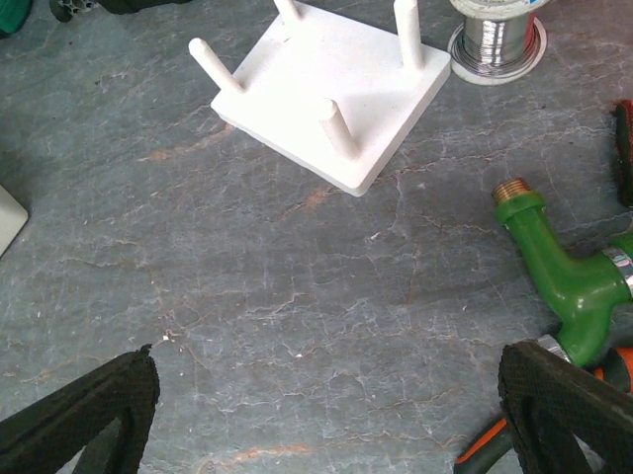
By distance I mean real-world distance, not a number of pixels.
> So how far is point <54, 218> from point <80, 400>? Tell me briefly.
Best guess: 14.5in.
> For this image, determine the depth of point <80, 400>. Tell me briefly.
Looks like 2.7in.
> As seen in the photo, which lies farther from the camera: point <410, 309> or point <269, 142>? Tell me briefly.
I'd go with point <269, 142>.
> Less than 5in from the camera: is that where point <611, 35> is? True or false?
false
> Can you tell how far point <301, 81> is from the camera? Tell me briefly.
11.9in.
